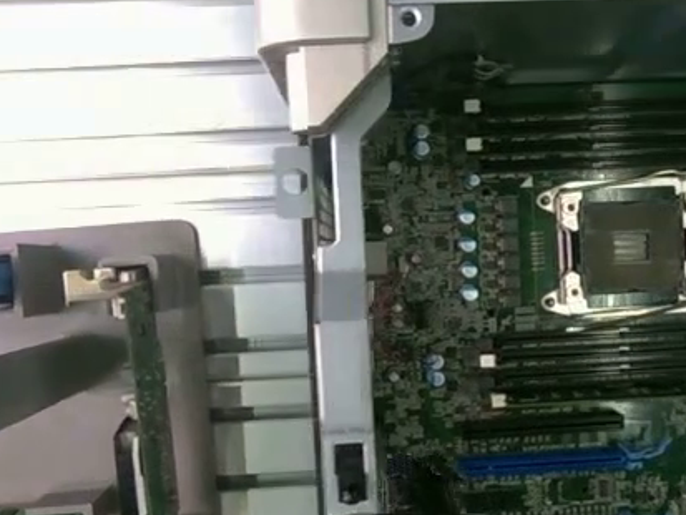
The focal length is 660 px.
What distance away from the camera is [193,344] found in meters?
0.376

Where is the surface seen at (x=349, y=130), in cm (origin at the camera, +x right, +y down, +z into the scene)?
(0.3, -4.3, 22.4)

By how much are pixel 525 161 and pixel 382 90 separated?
0.511 ft

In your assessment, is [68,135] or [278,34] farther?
[68,135]

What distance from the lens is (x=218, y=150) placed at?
380 millimetres

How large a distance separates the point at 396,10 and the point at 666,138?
21.3 cm

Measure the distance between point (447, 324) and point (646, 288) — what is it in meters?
0.112

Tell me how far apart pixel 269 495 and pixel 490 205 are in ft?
0.687

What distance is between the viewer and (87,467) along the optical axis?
1.234 feet

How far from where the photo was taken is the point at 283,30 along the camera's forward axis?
0.211 metres

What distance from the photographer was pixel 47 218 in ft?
1.261

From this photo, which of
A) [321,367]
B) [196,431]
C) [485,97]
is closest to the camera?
[321,367]

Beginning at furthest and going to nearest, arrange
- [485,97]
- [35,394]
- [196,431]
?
1. [196,431]
2. [485,97]
3. [35,394]

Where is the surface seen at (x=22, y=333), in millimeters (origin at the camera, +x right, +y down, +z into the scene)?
(-179, 43, 375)

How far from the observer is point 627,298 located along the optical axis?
13.83 inches

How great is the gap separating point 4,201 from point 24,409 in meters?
0.147

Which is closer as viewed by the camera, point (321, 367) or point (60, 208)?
point (321, 367)

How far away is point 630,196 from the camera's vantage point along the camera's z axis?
0.351m

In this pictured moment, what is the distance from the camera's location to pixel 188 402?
0.376m

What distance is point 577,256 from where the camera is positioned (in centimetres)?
35.1

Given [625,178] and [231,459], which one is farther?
[231,459]

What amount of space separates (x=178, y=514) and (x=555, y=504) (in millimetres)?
207

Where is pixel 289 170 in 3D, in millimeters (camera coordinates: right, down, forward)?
(-18, -29, 225)
